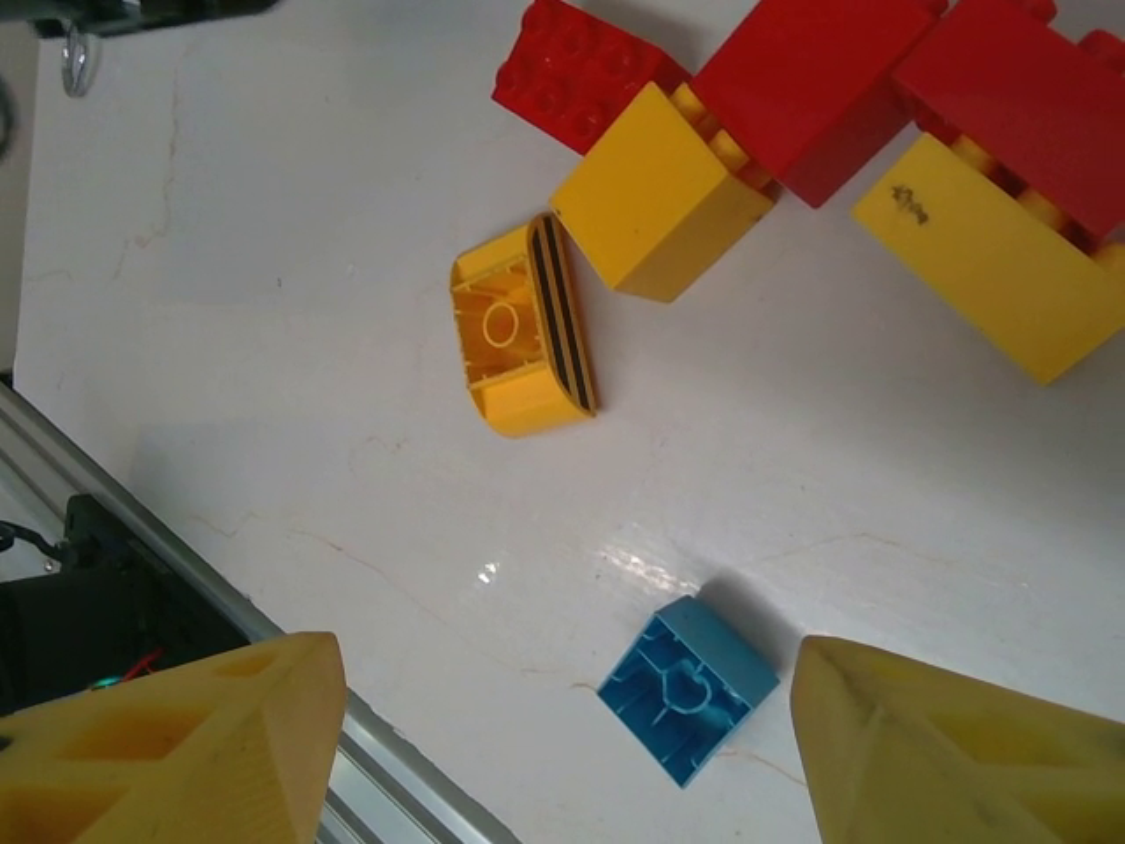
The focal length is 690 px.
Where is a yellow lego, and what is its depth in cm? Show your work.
Location: (529, 377)
Endpoints: (501, 235), (539, 429)
Size in pixels = √((539 - 501)² + (429 - 235)²) = 198 px
True size ≈ 5.8 cm
Depth = focal length × true size / size in pixels = 690 × 5.8 / 198 = 20.2 cm
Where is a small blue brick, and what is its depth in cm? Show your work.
Location: (689, 681)
Endpoints: (637, 737), (732, 631)
Size in pixels = √((732 - 637)² + (737 - 631)²) = 142 px
True size ≈ 3.7 cm
Depth = focal length × true size / size in pixels = 690 × 3.7 / 142 = 18.0 cm
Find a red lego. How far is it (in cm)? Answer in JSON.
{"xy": [575, 69], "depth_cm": 18.5}
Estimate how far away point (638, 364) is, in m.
0.199
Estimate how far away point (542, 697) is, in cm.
22.5
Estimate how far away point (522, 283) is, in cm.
20.3
